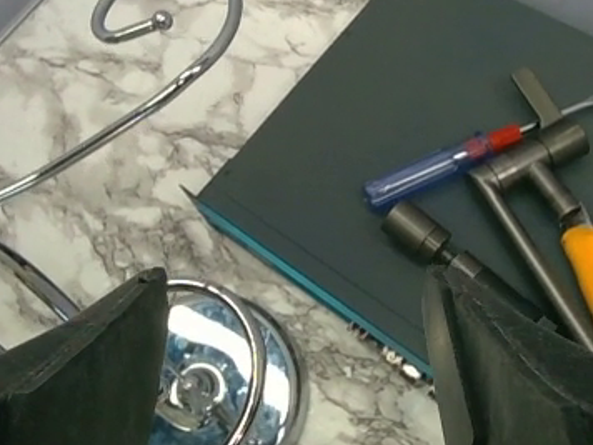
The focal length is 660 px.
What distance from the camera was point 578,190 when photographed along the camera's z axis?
447mm

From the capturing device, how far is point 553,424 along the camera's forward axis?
0.233 ft

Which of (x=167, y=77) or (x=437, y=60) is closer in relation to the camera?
(x=437, y=60)

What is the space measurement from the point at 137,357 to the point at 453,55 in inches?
17.32

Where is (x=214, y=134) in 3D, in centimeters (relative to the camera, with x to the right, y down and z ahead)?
(-7.1, -7.7, 57.0)

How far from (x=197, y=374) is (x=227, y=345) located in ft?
0.093

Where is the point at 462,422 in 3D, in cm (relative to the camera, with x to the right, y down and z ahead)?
(3.1, 3.7, 12.2)

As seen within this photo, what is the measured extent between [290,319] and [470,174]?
171mm

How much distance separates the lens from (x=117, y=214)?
21.85 inches

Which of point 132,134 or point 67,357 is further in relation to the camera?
point 132,134

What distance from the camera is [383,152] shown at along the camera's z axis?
19.12 inches

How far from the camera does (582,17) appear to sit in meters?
0.501

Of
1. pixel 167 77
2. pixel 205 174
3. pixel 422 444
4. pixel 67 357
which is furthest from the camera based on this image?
pixel 167 77

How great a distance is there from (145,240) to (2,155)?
0.171 meters

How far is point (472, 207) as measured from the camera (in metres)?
0.455

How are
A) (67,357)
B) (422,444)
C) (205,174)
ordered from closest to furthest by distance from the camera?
(67,357) < (422,444) < (205,174)

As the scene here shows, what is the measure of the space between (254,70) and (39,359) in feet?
1.698

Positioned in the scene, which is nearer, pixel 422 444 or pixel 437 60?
pixel 422 444

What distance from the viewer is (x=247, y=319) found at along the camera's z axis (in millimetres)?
476

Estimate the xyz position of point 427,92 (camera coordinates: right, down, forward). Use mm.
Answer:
(101, -101, 499)

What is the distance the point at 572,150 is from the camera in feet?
1.439

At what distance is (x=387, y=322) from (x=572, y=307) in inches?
4.63

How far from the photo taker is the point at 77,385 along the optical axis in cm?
9.9
